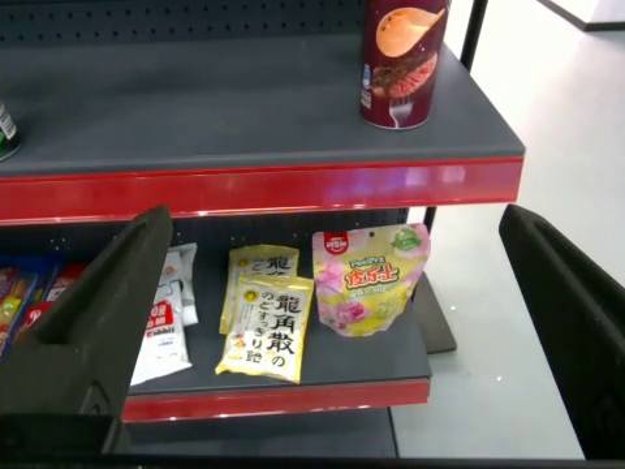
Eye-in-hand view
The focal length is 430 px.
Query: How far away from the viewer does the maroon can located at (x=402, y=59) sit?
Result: Approximately 34.7 centimeters
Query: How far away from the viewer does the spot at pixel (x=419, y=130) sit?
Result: Approximately 38.8 centimeters
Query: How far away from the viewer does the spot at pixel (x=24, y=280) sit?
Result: Approximately 74.7 centimeters
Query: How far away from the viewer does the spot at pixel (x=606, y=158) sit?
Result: Approximately 207.3 centimeters
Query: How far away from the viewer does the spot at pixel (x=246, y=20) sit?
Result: Approximately 55.5 centimeters
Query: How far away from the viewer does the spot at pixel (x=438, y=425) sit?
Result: Approximately 119.1 centimeters
